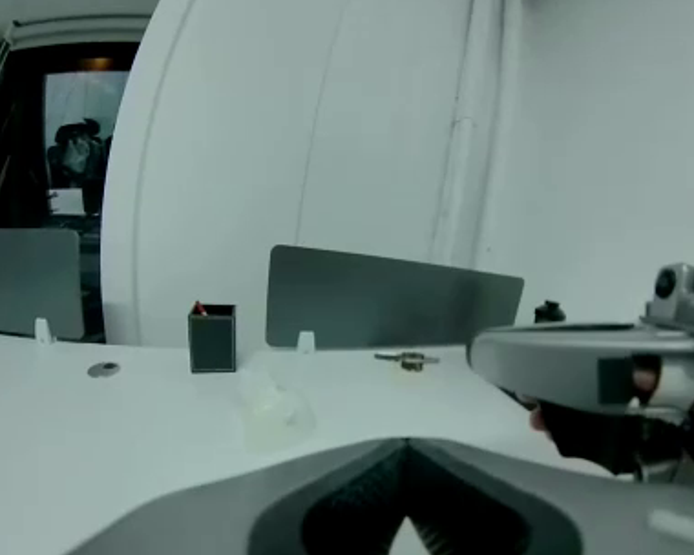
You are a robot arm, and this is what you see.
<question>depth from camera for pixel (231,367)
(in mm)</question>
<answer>509</answer>
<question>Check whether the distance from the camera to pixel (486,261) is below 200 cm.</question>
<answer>yes</answer>
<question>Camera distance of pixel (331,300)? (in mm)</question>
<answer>632</answer>
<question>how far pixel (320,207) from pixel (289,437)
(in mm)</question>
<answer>664</answer>
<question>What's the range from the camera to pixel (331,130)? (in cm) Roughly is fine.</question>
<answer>81</answer>
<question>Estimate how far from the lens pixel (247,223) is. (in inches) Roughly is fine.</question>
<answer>31</answer>
